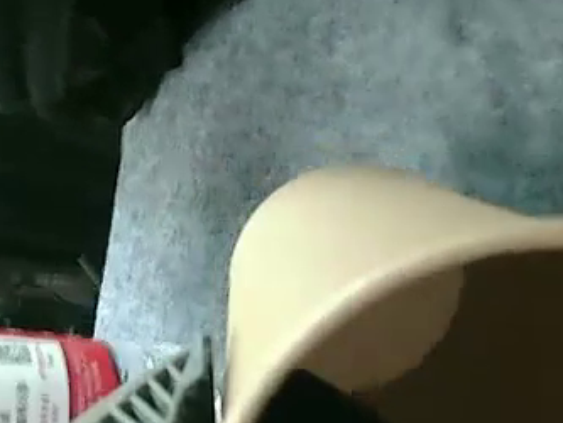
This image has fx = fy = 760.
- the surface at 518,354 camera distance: 0.149m
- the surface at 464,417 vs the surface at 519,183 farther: the surface at 519,183
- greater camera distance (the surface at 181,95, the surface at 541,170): the surface at 181,95
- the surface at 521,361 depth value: 0.149m
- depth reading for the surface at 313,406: 0.111m
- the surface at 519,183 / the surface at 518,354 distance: 0.048m
